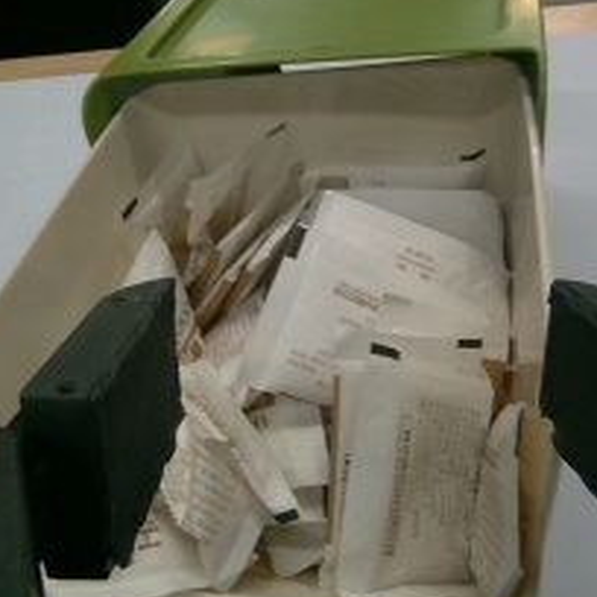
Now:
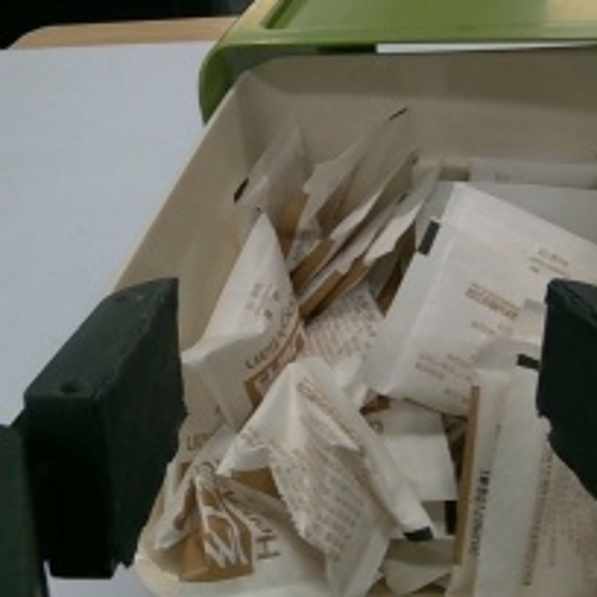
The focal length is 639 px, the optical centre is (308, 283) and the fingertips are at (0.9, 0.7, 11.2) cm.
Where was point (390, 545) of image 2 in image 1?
[269, 531]
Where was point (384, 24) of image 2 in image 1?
[254, 49]
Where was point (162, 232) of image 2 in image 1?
[45, 251]
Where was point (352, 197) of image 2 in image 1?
[244, 210]
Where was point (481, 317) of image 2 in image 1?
[349, 312]
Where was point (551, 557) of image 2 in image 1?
[414, 529]
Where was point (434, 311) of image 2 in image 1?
[304, 310]
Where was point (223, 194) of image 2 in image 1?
[112, 213]
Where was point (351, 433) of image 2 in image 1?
[223, 427]
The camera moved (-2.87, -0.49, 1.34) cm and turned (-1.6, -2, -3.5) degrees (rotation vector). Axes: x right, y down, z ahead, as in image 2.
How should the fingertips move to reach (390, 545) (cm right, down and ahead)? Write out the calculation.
In image 1: (269, 531)
Lens distortion: small
Without the rotation = (269, 531) rotated by (1.6, 2, 3.5) degrees = (277, 508)
Shift in x = 277 - 390 = -113 px
Pixels from centre = 277 - 308 = -31 px
Depth = (focal length · move right - pixels from centre · move ahead) / shift = (639 · (-2.87) - (-31) · 1.34) / (-113) = (-1833.93 - (-41.54)) / (-113) = -1792.39 / (-113) = 15.9 cm
Right of the camera = (x - centre x) · depth / focal length = (390 - 308) · 15.9 / 639 = 2.0 cm
Down from the camera = (y - centre y) · depth / focal length = (545 - 283) · 15.9 / 639 = 6.5 cm
From the fingertips = (right, down, depth) - fingertips = (2.0, 6.5, 15.9) - (0.9, 0.7, 11.2) = (1.1, 5.8, 4.7) cm
Would closing now pinch that exact spot? no
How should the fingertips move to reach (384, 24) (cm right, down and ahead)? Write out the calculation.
In image 1: (254, 49)
Lens distortion: small
Without the rotation = (254, 49) rotated by (1.6, 2, 3.5) degrees = (291, 27)
Shift in x = 291 - 384 = -93 px
Pixels from centre = 291 - 308 = -17 px
Depth = (focal length · move right - pixels from centre · move ahead) / shift = (639 · (-2.87) - (-17) · 1.34) / (-93) = (-1833.93 - (-22.78)) / (-93) = -1811.15 / (-93) = 19.5 cm
Right of the camera = (x - centre x) · depth / focal length = (384 - 308) · 19.5 / 639 = 2.3 cm
Down from the camera = (y - centre y) · depth / focal length = (24 - 283) · 19.5 / 639 = -7.9 cm
From the fingertips = (right, down, depth) - fingertips = (2.3, -7.9, 19.5) - (0.9, 0.7, 11.2) = (1.4, -8.6, 8.3) cm
Would closing now pinch that exact spot? no
